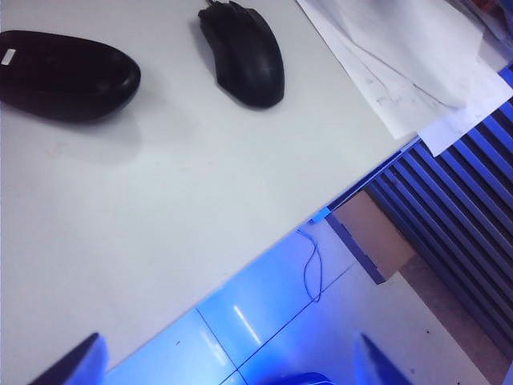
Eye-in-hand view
Suppose you drive the end effector forward by 50 cm. Would you still come up short of the black mouse near (241,39)?
1. Yes
2. No
Answer:
2
